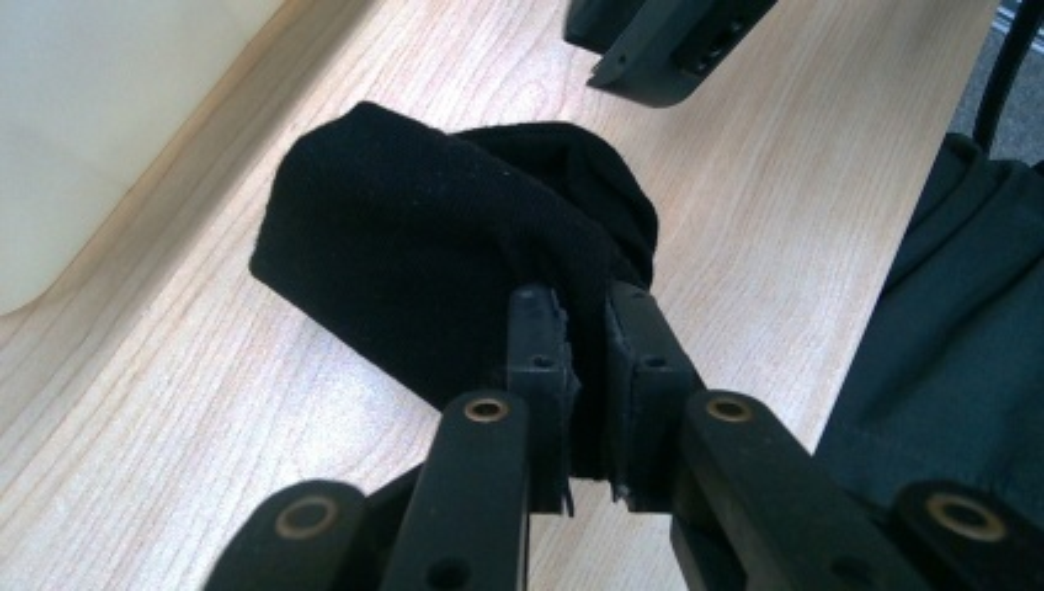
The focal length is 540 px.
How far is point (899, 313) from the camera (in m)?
0.231
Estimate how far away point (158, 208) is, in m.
0.159
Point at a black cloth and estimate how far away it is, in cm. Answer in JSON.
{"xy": [422, 217], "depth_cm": 8.8}
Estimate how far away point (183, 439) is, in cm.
14.8
